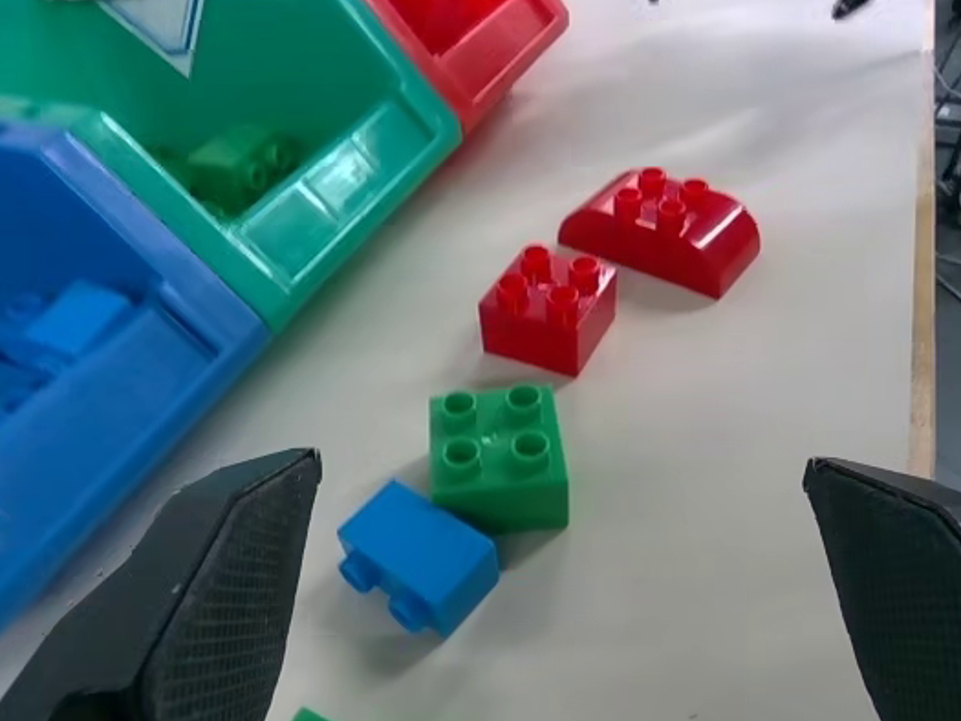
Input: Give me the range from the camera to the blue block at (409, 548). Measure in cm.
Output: 16.0
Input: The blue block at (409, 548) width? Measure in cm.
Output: 2.2
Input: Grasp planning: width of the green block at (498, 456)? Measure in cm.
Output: 3.1
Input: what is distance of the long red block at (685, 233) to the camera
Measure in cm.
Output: 22.9
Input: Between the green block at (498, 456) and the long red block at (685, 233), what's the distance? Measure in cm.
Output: 10.7
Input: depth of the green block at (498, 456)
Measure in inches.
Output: 6.8
